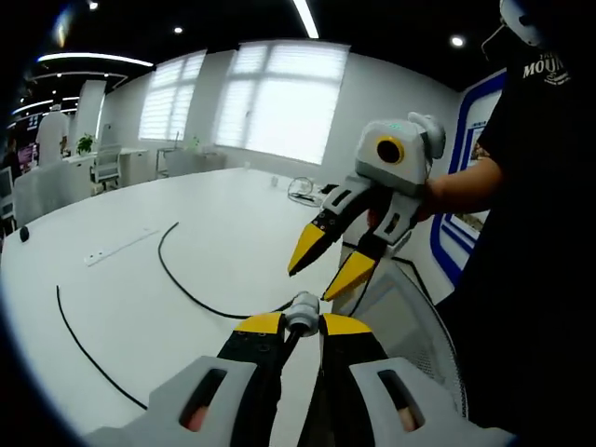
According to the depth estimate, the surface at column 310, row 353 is 0.30 m from the camera.
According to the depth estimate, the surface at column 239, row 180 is 1.51 m from the camera.
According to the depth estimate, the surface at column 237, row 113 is 2.54 m from the camera.
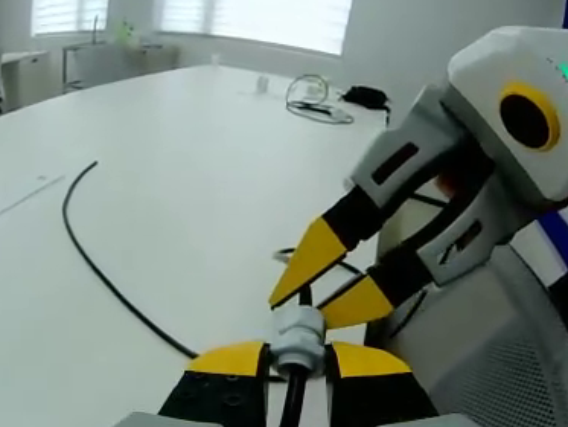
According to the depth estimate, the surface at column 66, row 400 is 0.21 m from the camera.
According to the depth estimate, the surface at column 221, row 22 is 2.39 m from the camera.
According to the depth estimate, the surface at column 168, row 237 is 0.44 m from the camera.
